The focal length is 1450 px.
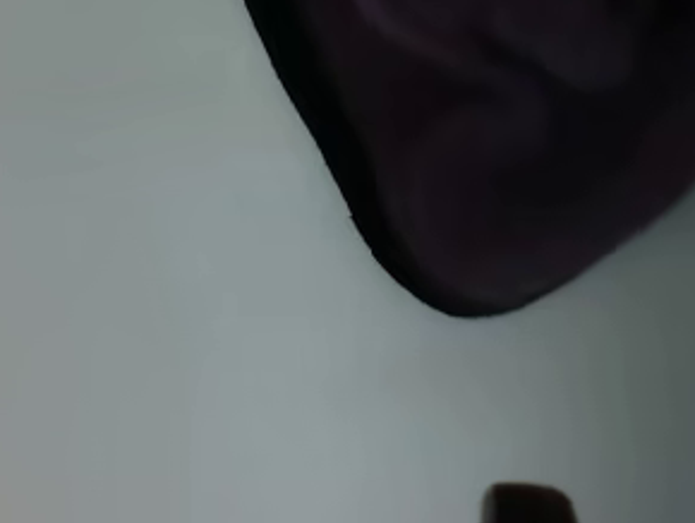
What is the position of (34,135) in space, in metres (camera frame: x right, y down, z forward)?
(-0.062, -0.025, 0.289)

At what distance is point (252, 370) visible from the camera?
0.982 feet

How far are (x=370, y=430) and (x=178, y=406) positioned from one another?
0.130 ft

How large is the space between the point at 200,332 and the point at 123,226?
27 mm

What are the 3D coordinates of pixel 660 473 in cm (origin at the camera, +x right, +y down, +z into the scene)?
(6.4, 4.3, 30.2)

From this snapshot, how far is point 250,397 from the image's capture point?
30.1 cm

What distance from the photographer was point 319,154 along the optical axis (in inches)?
11.30

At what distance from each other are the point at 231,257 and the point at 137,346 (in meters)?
0.03

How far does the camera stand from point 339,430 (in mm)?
302

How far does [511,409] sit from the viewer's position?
299mm

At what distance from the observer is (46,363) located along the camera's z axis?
11.84 inches

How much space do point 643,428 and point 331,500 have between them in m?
0.07

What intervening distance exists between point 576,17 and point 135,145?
0.295 feet

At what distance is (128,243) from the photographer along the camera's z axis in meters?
0.29

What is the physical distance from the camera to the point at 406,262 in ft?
0.94

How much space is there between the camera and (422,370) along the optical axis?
0.30 m

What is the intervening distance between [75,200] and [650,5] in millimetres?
118

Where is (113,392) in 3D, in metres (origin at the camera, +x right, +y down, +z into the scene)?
(-0.048, 0.027, 0.302)
